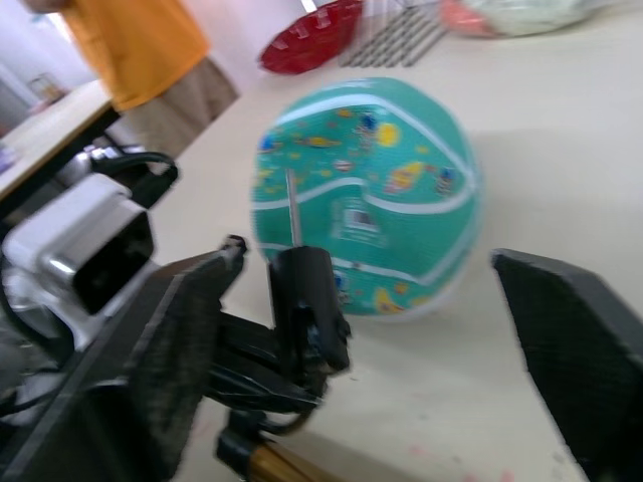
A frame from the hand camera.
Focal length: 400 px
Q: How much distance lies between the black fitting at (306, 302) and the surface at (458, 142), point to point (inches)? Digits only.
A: 7.7
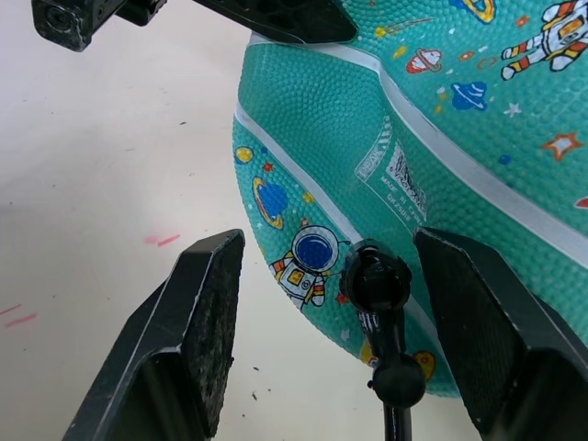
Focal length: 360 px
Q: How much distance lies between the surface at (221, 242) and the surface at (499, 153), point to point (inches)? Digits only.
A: 2.8
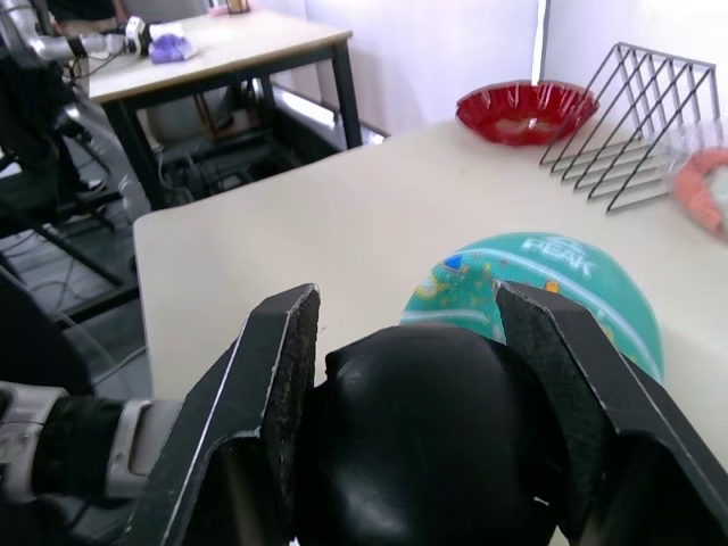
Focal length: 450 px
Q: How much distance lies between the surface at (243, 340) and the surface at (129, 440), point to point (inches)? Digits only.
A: 11.0
